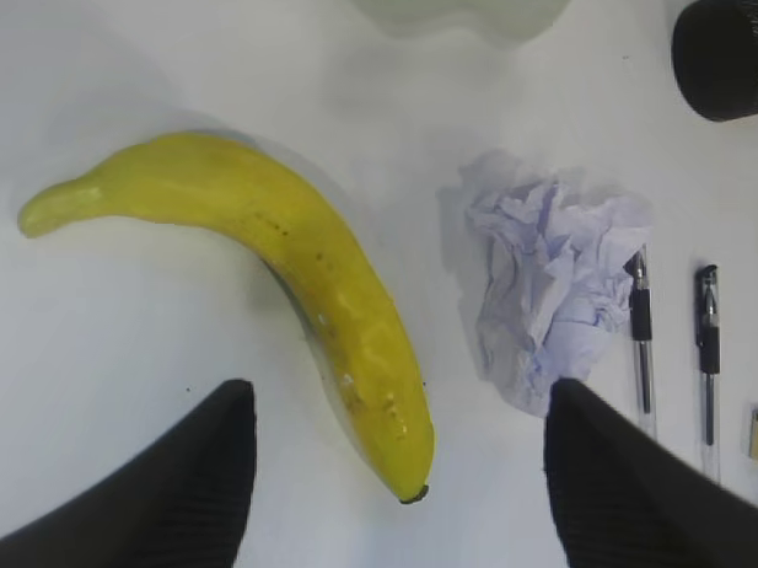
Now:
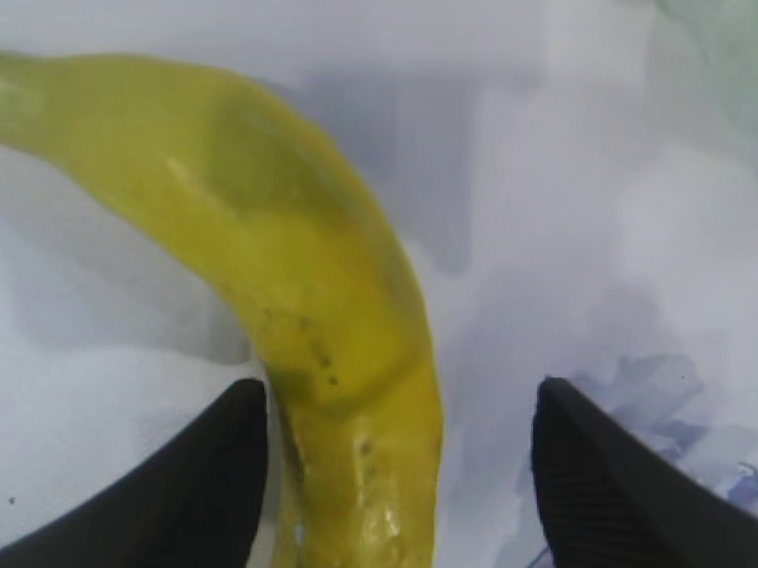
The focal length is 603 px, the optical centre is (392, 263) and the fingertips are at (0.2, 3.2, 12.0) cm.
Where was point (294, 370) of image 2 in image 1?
[267, 239]
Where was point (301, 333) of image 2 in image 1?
[259, 219]
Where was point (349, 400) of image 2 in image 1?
[298, 238]
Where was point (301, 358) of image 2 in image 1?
[266, 231]
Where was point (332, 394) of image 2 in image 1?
[289, 240]
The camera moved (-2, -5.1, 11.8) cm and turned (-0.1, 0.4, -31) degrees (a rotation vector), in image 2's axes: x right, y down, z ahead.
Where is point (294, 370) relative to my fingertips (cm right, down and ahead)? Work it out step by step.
In image 1: (267, 239)
Lens distortion: small
With the camera's turn undone = (267, 239) rotated by (0.1, -0.4, 31) degrees = (293, 176)
Parallax in y = 176 - 370 = -194 px
Pixels from centre = 176 - 263 = -87 px
Depth = (focal length * move down - pixels from centre * move ahead) / parallax = (603 * (-5.1) - (-87) * 11.8) / (-194) = (-3075.3 - (-1026.6)) / (-194) = -2048.7 / (-194) = 10.6 cm
Right of the camera = (x - centre x) * depth / focal length = (294 - 392) * 10.6 / 603 = -1.7 cm
Down from the camera = (y - centre y) * depth / focal length = (370 - 263) * 10.6 / 603 = 1.9 cm
From the fingertips = (right, down, depth) - fingertips = (-1.7, 1.9, 10.6) - (0.2, 3.2, 12.0) = (-1.9, -1.3, -1.4) cm
Between the fingers? maybe
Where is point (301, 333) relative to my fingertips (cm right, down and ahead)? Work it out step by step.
In image 1: (259, 219)
Lens distortion: small
With the camera's turn undone = (259, 219) rotated by (0.1, -0.4, 31) degrees = (297, 155)
Parallax in y = 155 - 333 = -178 px
Pixels from centre = 155 - 263 = -108 px
Depth = (focal length * move down - pixels from centre * move ahead) / parallax = (603 * (-5.1) - (-108) * 11.8) / (-178) = (-3075.3 - (-1274.4)) / (-178) = -1800.9 / (-178) = 10.1 cm
Right of the camera = (x - centre x) * depth / focal length = (301 - 392) * 10.1 / 603 = -1.5 cm
Down from the camera = (y - centre y) * depth / focal length = (333 - 263) * 10.1 / 603 = 1.2 cm
From the fingertips = (right, down, depth) - fingertips = (-1.5, 1.2, 10.1) - (0.2, 3.2, 12.0) = (-1.7, -2.0, -1.9) cm
Between the fingers? no
